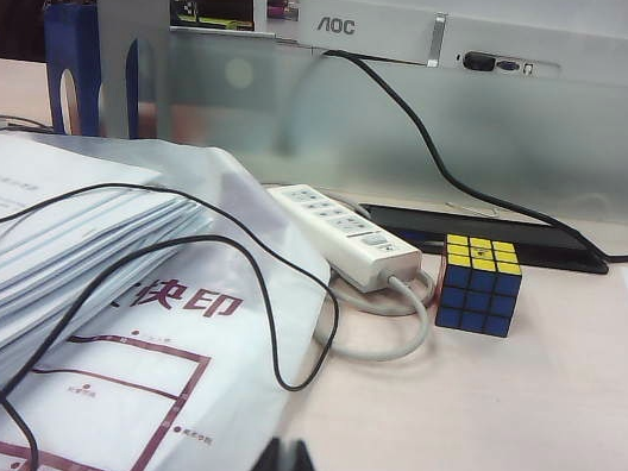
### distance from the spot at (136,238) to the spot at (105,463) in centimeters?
Measured in 3D, the distance from the spot at (136,238) to the spot at (105,463) is 15.9 cm.

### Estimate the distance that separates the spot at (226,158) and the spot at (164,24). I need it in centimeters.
Going straight from the spot at (226,158) to the spot at (164,24) covers 20.6 cm.

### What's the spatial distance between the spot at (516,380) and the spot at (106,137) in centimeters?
The spot at (516,380) and the spot at (106,137) sit about 42.9 cm from each other.

